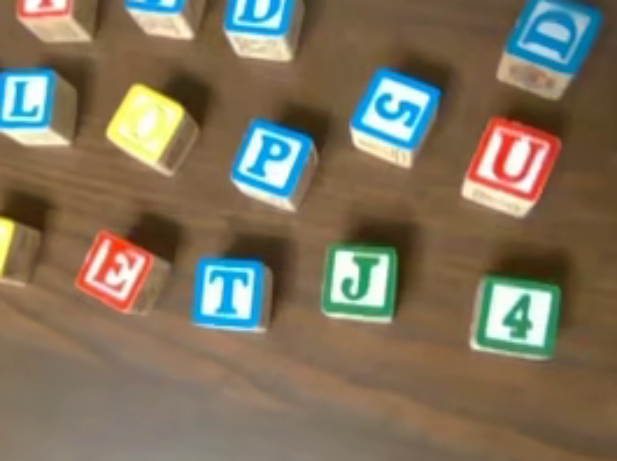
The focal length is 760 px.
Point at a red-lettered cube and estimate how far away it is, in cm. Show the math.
Location: (518, 154)
Edges: (495, 207), (527, 127)
Span in pixels = sqrt((527 - 495)**2 + (207 - 127)**2) = 86 px
Real span ~ 3.5 cm
Depth = focal length * real span / span in pixels = 760 * 3.5 / 86 = 30.9 cm
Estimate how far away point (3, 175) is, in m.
0.406
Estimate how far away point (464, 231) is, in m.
0.344
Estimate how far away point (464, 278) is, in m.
0.342
